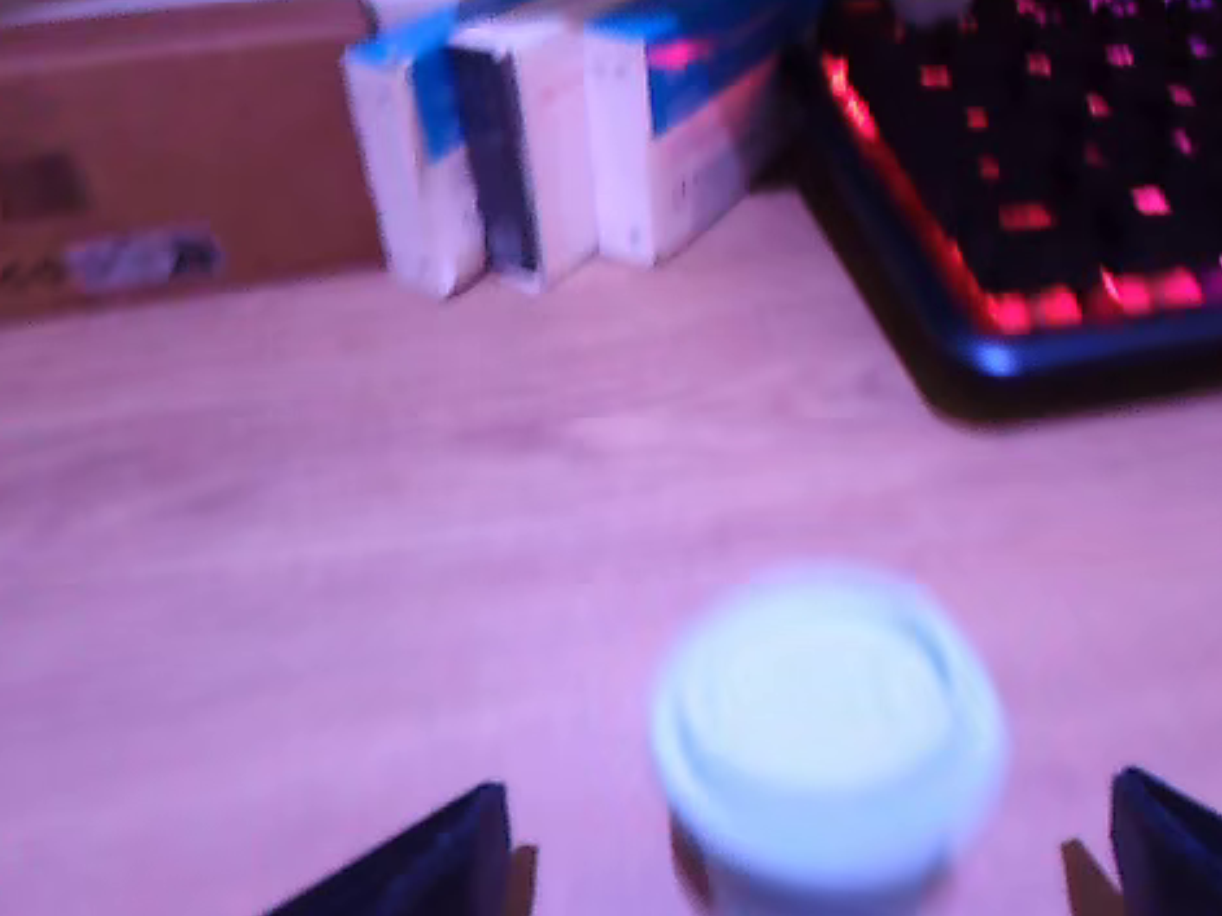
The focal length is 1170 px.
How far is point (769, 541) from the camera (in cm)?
20.1
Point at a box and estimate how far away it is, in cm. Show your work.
Position in the image: (138, 141)
Edges: (134, 11), (162, 295)
Size in the image = sqrt((162 - 134)^2 + (295 - 11)^2) = 285 px
Real size: about 5.7 cm
Distance = focal length * real size / size in the image = 1170 * 5.7 / 285 = 23.4 cm
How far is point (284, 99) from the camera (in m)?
0.243
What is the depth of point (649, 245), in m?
0.271
